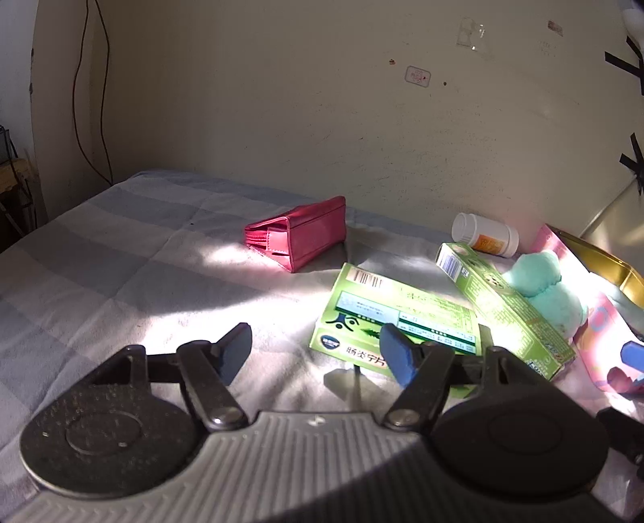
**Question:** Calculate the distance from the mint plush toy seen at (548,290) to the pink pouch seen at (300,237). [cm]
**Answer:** 26.0 cm

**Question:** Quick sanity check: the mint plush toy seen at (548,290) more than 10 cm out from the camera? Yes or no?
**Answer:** yes

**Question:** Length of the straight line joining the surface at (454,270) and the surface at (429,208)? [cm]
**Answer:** 15.3 cm

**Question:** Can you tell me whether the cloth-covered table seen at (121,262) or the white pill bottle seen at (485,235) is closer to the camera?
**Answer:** the cloth-covered table

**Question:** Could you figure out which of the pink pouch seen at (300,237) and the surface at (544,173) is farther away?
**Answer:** the surface at (544,173)

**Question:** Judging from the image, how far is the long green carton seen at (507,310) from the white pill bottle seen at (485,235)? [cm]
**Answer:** 18.0 cm

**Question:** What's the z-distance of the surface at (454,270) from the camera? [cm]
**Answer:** 31.0 cm

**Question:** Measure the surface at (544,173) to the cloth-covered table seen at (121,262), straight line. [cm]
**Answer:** 58.0 cm

